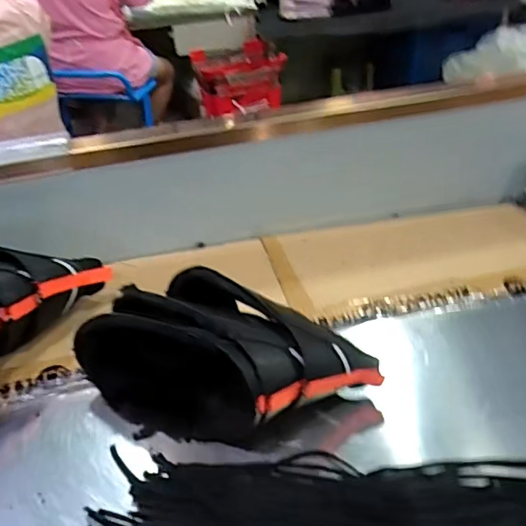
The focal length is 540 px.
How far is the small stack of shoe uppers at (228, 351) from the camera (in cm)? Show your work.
Endpoints: (74, 339), (382, 380)
Real size ~ 31.6 cm
Size in the image = sqrt((382 - 74)**2 + (380 - 339)**2) = 311 px
Distance from the camera = focal length * real size / size in the image = 540 * 31.6 / 311 = 54.9 cm
